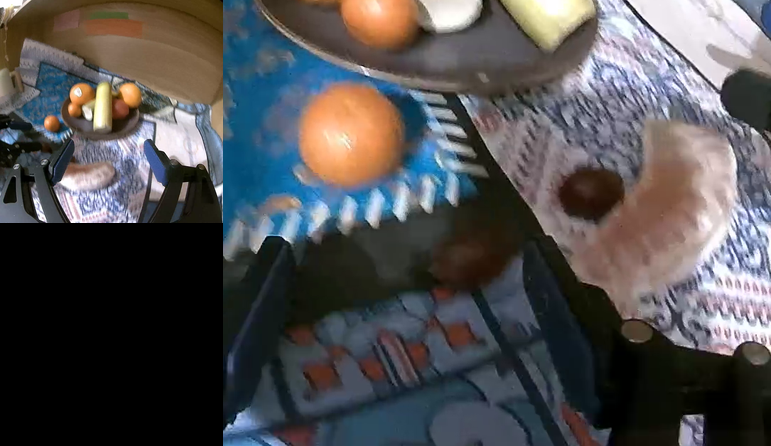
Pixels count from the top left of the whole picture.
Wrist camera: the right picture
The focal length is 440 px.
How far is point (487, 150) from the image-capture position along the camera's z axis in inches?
6.85

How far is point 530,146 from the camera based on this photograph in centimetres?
18.1

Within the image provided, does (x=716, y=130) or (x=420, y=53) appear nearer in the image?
(x=420, y=53)

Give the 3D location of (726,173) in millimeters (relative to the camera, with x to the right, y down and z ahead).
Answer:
(98, -15, 166)

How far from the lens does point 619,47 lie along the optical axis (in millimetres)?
233

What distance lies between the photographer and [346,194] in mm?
145

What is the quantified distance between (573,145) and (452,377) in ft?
0.36

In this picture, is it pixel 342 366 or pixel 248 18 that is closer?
pixel 342 366

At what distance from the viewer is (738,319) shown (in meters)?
0.15

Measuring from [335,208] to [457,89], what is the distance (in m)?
0.07

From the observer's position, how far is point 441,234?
0.484 ft

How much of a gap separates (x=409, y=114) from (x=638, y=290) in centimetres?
11.3

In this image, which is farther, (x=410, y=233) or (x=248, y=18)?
(x=248, y=18)

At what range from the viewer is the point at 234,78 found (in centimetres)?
15.4

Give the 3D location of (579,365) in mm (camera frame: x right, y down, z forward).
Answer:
(16, 26, 76)

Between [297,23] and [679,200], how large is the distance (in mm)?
175

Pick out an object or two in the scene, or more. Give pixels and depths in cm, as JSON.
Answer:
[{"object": "plate", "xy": [467, 71], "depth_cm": 17.4}]

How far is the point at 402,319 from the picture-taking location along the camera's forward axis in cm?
12.8
